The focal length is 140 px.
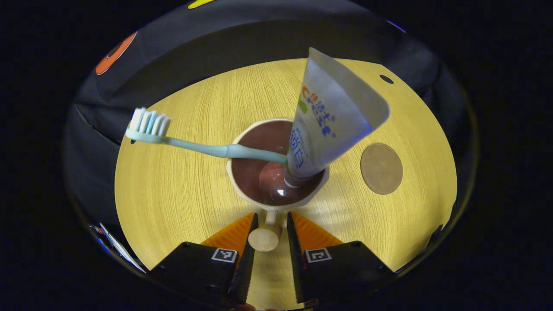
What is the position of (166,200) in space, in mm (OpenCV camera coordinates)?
(-230, 101, 213)

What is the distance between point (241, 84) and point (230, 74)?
85 mm

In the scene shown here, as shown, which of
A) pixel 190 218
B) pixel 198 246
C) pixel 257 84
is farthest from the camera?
pixel 257 84

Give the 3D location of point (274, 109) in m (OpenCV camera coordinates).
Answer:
(-0.002, -0.105, 0.245)

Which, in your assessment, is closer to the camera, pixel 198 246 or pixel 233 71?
pixel 198 246

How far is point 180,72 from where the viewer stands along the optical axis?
0.268 m

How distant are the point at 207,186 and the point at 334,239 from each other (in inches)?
8.44

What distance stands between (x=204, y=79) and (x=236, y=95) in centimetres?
19.1

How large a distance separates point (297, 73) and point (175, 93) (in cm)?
38.8

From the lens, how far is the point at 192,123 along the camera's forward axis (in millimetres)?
253

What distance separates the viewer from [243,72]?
0.971 feet

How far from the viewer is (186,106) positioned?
10.95 inches

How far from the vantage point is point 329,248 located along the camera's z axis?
0.061 meters

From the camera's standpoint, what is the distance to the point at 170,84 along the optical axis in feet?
0.983

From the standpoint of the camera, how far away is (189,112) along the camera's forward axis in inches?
10.51

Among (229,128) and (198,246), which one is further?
(229,128)

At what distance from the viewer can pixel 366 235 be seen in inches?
6.62

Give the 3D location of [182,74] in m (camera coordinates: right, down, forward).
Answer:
(-0.289, -0.302, 0.278)

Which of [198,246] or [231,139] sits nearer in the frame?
[198,246]

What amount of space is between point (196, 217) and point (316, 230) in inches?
8.25

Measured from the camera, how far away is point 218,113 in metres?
0.251

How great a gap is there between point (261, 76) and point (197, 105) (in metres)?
0.175

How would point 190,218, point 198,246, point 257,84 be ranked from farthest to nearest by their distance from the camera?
point 257,84 → point 190,218 → point 198,246
